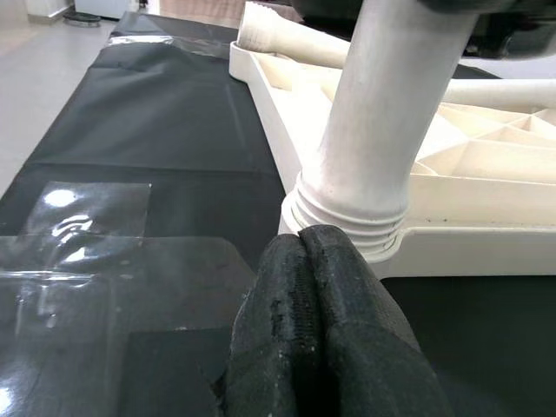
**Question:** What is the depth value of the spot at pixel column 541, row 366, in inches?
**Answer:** 6.7

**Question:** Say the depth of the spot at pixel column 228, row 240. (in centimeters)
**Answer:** 19.6

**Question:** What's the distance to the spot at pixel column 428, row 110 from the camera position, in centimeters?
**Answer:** 13.5

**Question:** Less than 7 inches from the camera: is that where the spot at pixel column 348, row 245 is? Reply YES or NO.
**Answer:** YES

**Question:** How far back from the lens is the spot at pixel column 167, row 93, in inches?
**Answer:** 13.8

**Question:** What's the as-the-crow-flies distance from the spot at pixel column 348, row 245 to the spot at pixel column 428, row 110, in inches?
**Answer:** 3.3

